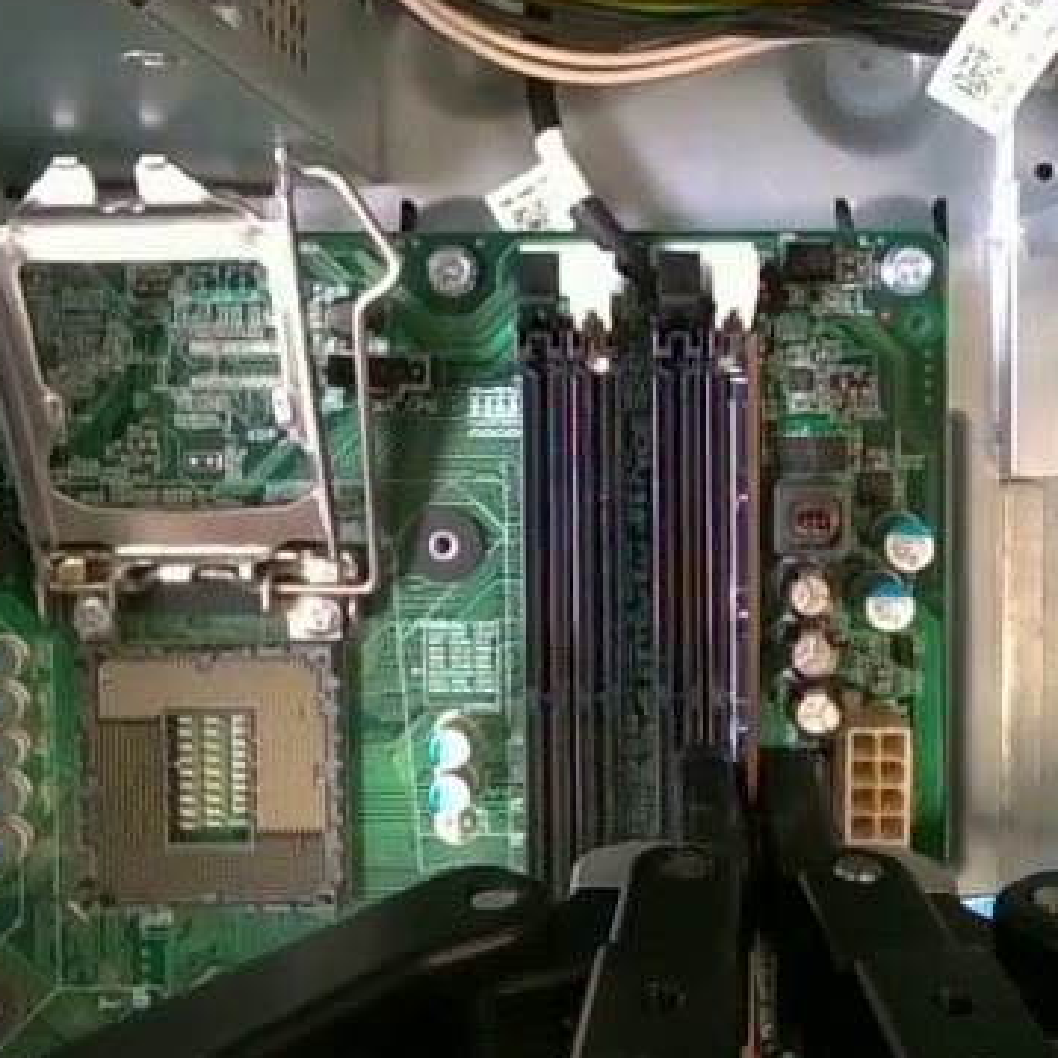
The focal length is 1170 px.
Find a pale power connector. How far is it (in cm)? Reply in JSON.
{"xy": [876, 775], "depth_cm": 17.7}
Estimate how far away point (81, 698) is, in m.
0.185
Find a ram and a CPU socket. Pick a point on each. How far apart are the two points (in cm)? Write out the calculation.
Ram: at (746, 583), depth ≈ 17.4 cm
CPU socket: at (205, 811), depth ≈ 18.7 cm
Gap across the image ≈ 9.5 cm
Depth gap = 18.7 - 17.4 = 1.3 cm
Distance = √(gap across the image² + depth gap²) = √(9.5² + 1.3²) = 9.6 cm
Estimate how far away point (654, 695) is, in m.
0.180
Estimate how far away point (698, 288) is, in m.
0.168
